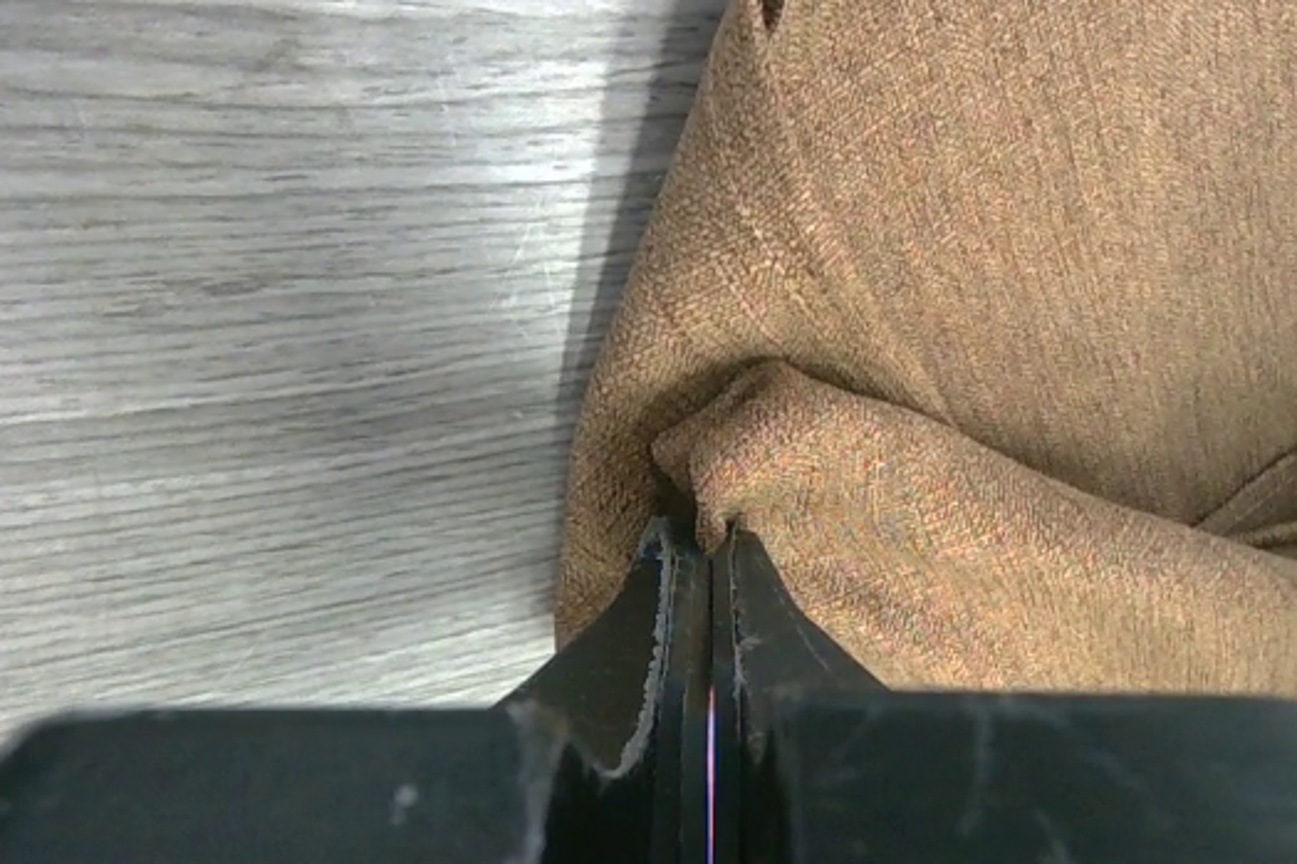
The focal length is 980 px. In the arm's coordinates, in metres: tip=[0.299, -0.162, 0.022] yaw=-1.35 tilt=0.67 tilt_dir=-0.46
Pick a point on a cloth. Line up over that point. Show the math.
Cloth: at (1068, 300)
Spot straight below the gripper: (674, 518)
Offset right in the picture ≈ 0.081 m
Offset up in the picture ≈ 0.028 m
Picture right, in the arm's axes = (cos(yaw), sin(yaw)) = (cos(-1.35), sin(-1.35)) = (0.219, -0.976)
Picture up, in the arm's axes = (-sin(yaw), cos(yaw)) = (0.976, 0.219)
Move = offset right × picture right + offset up × picture up = 0.081 × (0.219, -0.976) + 0.028 × (0.976, 0.219) = (0.045, -0.073) m
Goal = tip + move = (0.299, -0.162) + (0.045, -0.073) = (0.344, -0.235) m
Distance to move = √(0.045² + (-0.073)²) = 0.086 m
Lined up to begin with (within 0.02 m)? 0.086 ≥ 0.02, so no
